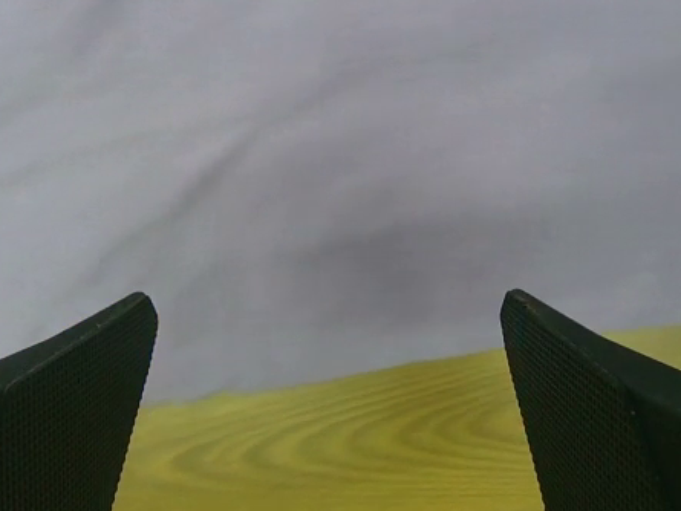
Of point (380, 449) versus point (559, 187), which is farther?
point (380, 449)

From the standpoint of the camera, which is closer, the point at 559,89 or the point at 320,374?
the point at 559,89

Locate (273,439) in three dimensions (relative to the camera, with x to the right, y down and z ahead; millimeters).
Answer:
(-26, 71, 236)

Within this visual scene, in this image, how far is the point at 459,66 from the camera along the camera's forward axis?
0.655ft

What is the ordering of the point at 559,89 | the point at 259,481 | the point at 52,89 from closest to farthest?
the point at 559,89 → the point at 52,89 → the point at 259,481

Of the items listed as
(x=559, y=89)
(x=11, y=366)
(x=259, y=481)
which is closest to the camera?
(x=11, y=366)

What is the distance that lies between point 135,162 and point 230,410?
0.101 m

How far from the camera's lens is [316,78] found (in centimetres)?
20.6

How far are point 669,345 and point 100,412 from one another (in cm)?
18.6

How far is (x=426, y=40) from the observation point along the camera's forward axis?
199 mm

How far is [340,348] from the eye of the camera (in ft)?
0.739

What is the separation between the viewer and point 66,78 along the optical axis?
21.7 centimetres

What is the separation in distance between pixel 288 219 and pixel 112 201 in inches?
2.64

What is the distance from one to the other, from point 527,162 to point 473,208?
0.024 m

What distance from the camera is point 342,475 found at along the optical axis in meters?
0.236

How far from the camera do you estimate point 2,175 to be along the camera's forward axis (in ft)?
0.747

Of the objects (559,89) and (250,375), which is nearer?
(559,89)

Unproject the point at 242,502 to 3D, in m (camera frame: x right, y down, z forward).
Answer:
(-0.039, 0.098, 0.244)

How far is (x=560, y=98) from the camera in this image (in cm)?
19.8

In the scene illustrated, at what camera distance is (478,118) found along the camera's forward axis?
202mm

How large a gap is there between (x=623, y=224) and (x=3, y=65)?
23.0 centimetres

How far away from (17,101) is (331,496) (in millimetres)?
192

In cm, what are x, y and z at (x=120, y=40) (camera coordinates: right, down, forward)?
(-7.9, -7.7, 21.2)
